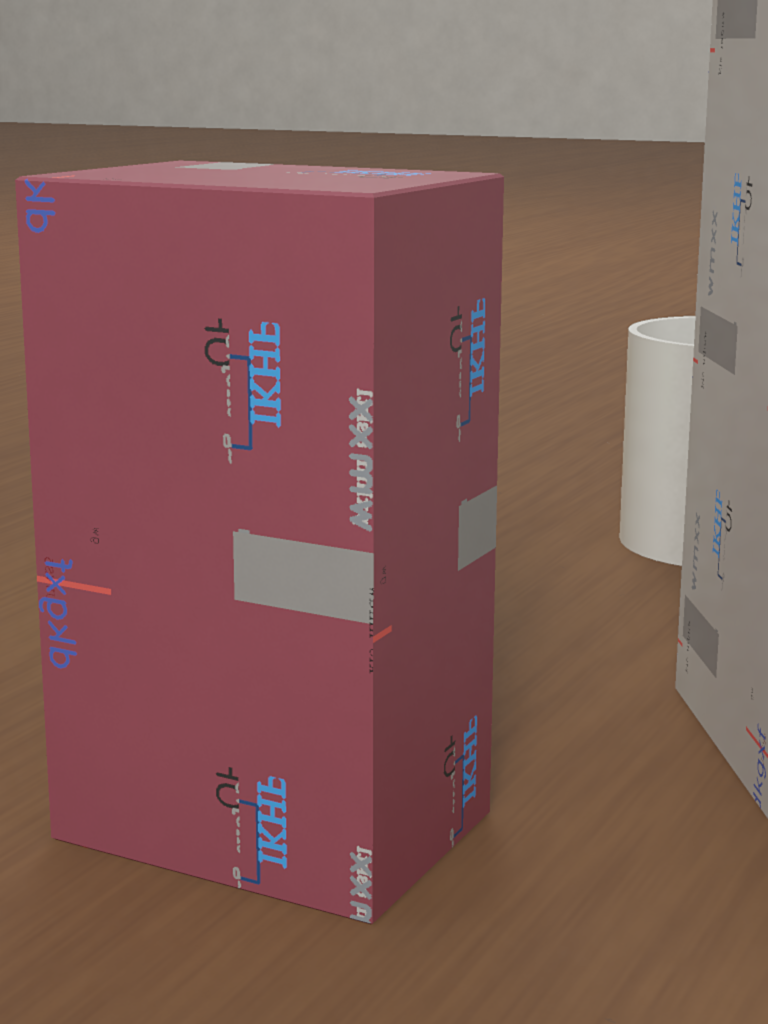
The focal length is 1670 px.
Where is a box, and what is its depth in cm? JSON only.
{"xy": [266, 516], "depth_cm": 36.7}
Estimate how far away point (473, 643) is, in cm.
41.2
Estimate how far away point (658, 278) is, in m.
1.46
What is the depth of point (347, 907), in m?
0.38
